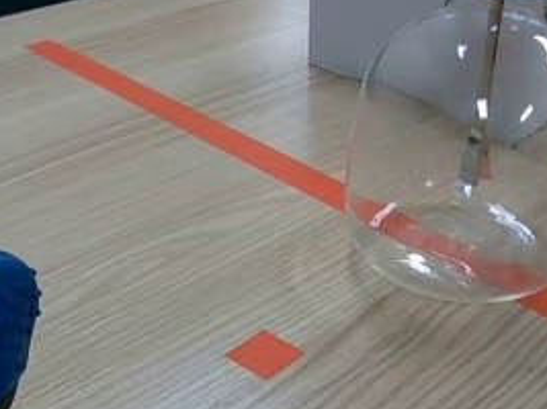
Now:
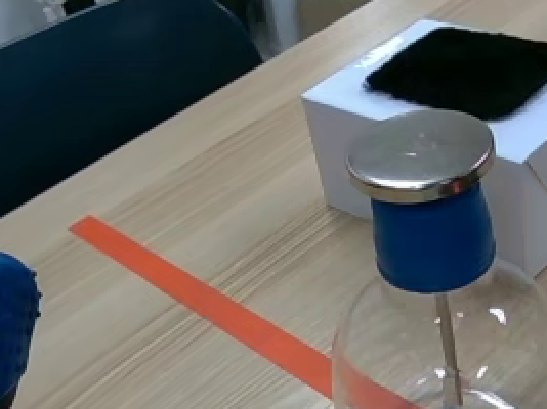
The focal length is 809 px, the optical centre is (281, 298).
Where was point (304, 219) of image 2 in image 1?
[284, 71]
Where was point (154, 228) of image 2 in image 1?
[123, 57]
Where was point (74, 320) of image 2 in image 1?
[30, 113]
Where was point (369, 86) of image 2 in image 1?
out of view
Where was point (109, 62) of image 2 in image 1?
out of view
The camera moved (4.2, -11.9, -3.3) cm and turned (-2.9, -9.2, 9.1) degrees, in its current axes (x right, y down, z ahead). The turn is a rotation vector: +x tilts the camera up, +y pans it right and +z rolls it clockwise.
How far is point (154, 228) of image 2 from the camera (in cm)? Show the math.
In image 1: (123, 57)
Lens distortion: small
With the camera's turn undone = (123, 57) rotated by (2.9, 9.2, -9.1) degrees = (214, 35)
Parallax in y = 35 − 228 = -193 px
Pixels from centre = 35 − 298 = -263 px
Depth = (focal length × move down − pixels from centre × move ahead) ÷ parallax = (809 × (-11.9) − (-263) × (-3.3)) ÷ (-193) = (-9627.1 − 867.9) ÷ (-193) = -10495 ÷ (-193) = 54.4 cm
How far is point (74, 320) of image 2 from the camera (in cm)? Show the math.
In image 1: (30, 113)
Lens distortion: small
With the camera's turn undone = (30, 113) rotated by (2.9, 9.2, -9.1) degrees = (136, 108)
Parallax in y = 108 − 320 = -212 px
Pixels from centre = 108 − 298 = -190 px
Depth = (focal length × move down − pixels from centre × move ahead) ÷ parallax = (809 × (-11.9) − (-190) × (-3.3)) ÷ (-212) = (-9627.1 − 627) ÷ (-212) = -10254.1 ÷ (-212) = 48.4 cm
